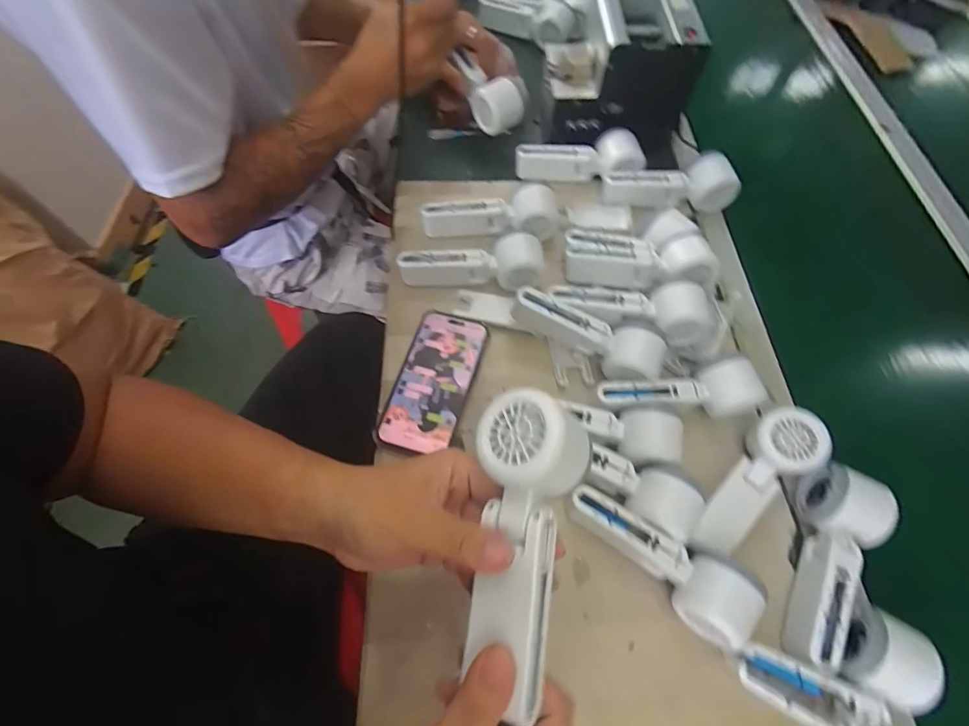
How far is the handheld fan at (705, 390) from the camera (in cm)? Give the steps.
Edge pixels: (604, 405), (758, 376)
True span across the view ~ 16.0 cm
Span in pixels = sqrt((758 - 604)**2 + (405 - 376)**2) = 157 px
Focal length ~ 430 px
Depth = focal length * true span / span in pixels = 430 * 16.0 / 157 = 43.8 cm
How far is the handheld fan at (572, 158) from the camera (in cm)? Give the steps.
Edge pixels: (515, 170), (641, 148)
True span across the view ~ 17.5 cm
Span in pixels = sqrt((641 - 515)**2 + (170 - 148)**2) = 128 px
Depth = focal length * true span / span in pixels = 430 * 17.5 / 128 = 58.8 cm
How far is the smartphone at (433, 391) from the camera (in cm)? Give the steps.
Edge pixels: (457, 316), (407, 451)
True span across the view ~ 15.4 cm
Span in pixels = sqrt((457 - 407)**2 + (451 - 316)**2) = 144 px
Depth = focal length * true span / span in pixels = 430 * 15.4 / 144 = 46.0 cm
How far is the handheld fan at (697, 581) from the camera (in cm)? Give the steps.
Edge pixels: (571, 514), (759, 621)
True span across the view ~ 18.9 cm
Span in pixels = sqrt((759 - 571)**2 + (621 - 514)**2) = 216 px
Depth = focal length * true span / span in pixels = 430 * 18.9 / 216 = 37.6 cm
